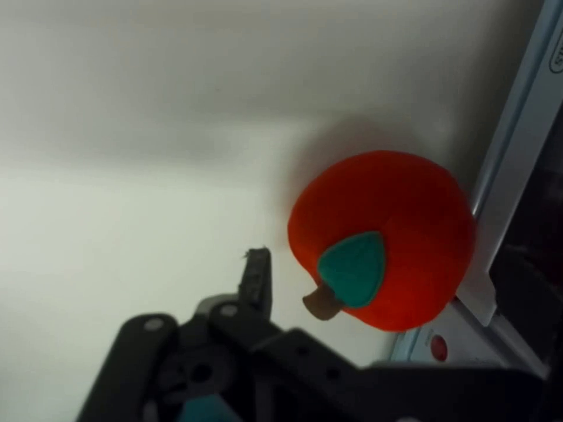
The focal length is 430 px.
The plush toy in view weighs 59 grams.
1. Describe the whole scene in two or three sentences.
A plush red-orange toy fruit with a green leaf and a brown stem rests on a pale surface. A black mechanical gripper reaches in from the bottom of the view. Along the right side is a silvery-grey object with a dark area.
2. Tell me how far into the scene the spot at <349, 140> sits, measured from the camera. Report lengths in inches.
8.5
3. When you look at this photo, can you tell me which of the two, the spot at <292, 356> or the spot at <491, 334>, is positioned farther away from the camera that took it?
spot at <491, 334>
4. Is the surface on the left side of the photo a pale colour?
Yes, it is.
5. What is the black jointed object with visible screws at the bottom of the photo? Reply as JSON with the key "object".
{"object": "robot gripper"}
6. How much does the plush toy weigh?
59 grams
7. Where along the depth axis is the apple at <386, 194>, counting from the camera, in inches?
6.9
